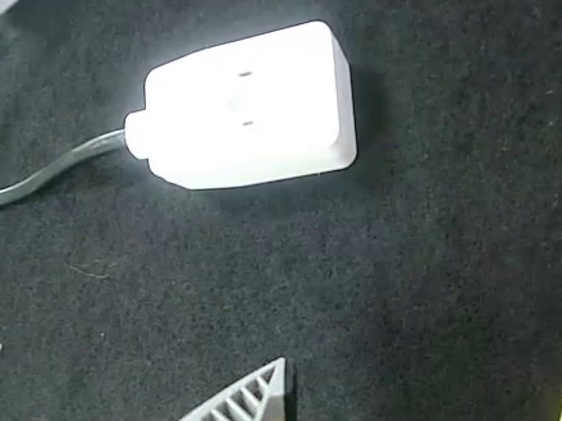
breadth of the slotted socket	29 millimetres.
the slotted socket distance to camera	116 millimetres.
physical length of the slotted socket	51 millimetres.
